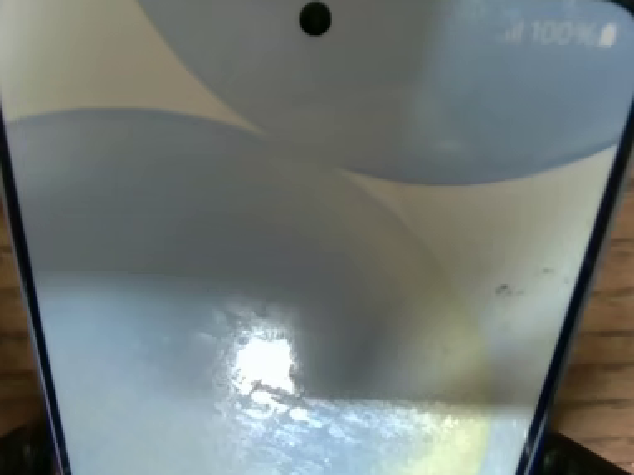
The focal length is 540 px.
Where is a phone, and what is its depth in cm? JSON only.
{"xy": [316, 146], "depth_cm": 6.4}
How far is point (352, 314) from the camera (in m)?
0.075
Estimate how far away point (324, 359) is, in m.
0.078
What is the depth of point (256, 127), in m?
0.063
